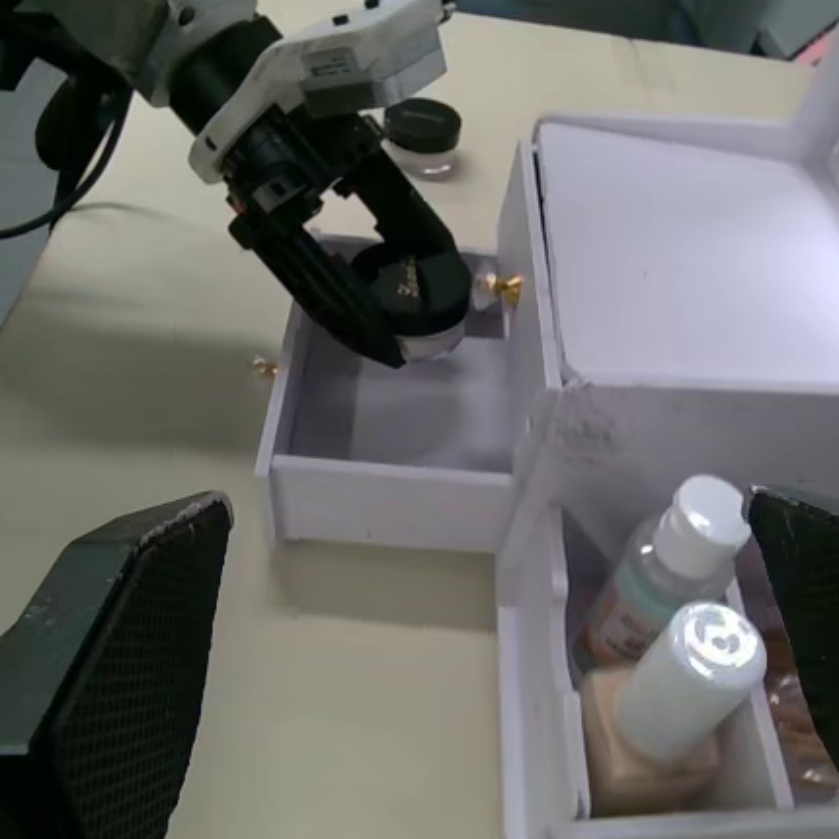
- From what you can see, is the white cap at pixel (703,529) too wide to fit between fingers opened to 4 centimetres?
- No
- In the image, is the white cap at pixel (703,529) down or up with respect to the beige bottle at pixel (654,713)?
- Up
